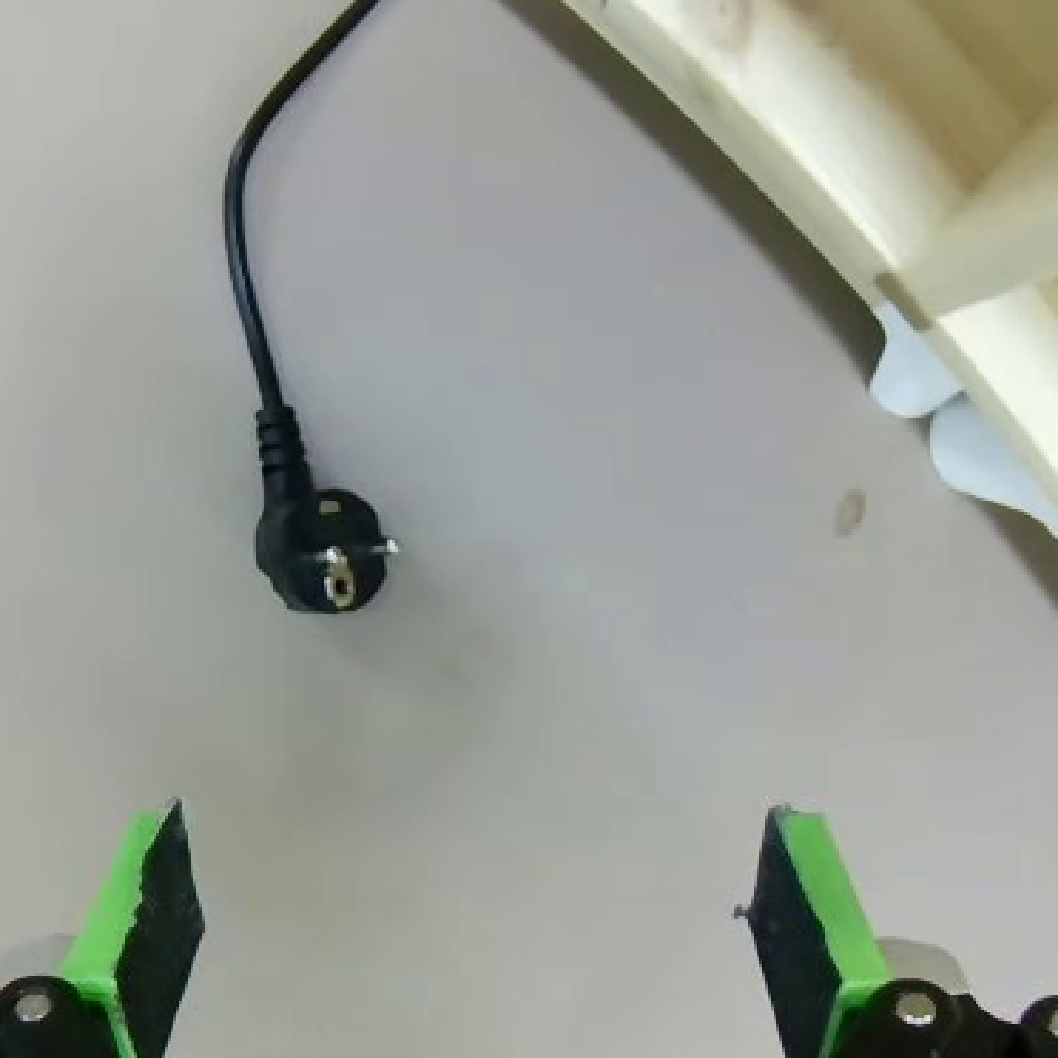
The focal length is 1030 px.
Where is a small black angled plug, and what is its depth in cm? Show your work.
Location: (319, 544)
Opposite edges: (256, 554), (335, 489)
Size in the image = sqrt((335 - 256)^2 + (554 - 489)^2) = 102 px
Actual size ≈ 3.1 cm
Distance from the camera = focal length * actual size / size in the image = 1030 * 3.1 / 102 = 31.3 cm
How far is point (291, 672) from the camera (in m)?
0.327
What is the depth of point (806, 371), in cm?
33.4
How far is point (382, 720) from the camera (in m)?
0.329
